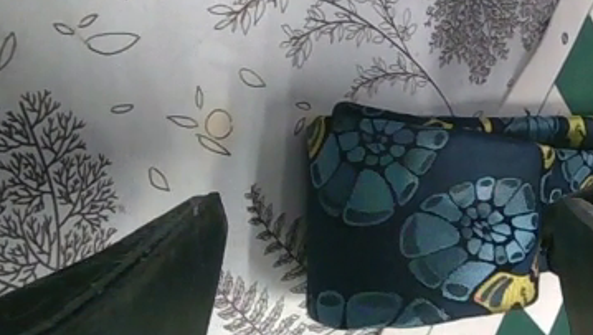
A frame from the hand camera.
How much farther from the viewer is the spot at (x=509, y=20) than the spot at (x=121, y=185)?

8.1 centimetres

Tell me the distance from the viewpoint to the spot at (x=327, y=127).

16.9 centimetres

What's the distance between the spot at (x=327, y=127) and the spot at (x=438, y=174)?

2.8 centimetres

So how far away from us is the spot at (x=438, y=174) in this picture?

16.5 centimetres

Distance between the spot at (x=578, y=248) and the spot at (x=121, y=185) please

9.6 centimetres

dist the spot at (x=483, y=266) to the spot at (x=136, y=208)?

8.0 centimetres

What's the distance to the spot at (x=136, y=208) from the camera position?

16.3 centimetres

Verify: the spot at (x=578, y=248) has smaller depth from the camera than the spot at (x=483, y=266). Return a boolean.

true

